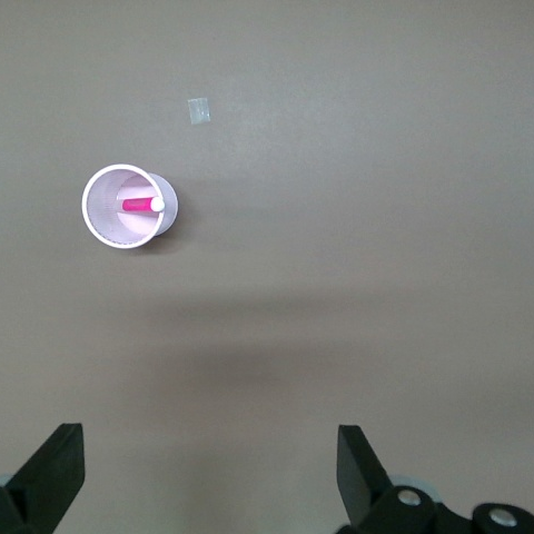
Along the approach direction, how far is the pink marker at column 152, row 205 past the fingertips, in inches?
12.5 inches

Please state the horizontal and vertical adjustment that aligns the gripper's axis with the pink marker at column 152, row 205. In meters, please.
0.084 meters to the left, 0.107 meters up

